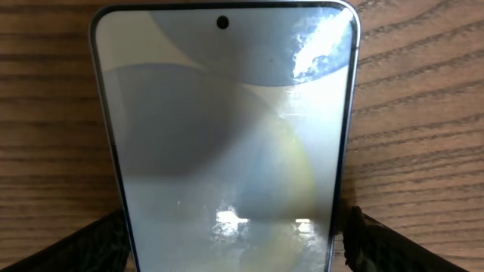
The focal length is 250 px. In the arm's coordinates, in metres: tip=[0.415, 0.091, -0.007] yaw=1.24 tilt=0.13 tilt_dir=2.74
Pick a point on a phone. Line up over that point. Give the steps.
Phone: pixel (225, 75)
Spot straight below the gripper: (240, 223)
Error right in the image ~ -0.006 m
Error up in the image ~ 0.056 m
Image right, in the arm's axes = (cos(yaw), sin(yaw)) = (cos(1.24), sin(1.24)) = (0.325, 0.946)
Image up, in the arm's axes = (-sin(yaw), cos(yaw)) = (-0.946, 0.325)
Move = error right * image right + error up * image up = -0.006 * (0.325, 0.946) + 0.056 * (-0.946, 0.325) = (-0.055, 0.013) m
New position = tip + move = (0.415, 0.091) + (-0.055, 0.013) = (0.360, 0.104) m
Distance to move = sqrt((-0.055)**2 + 0.013**2) = 0.057 m
Lined up to begin with (within 0.02 m)? 0.057 >= 0.02, so no
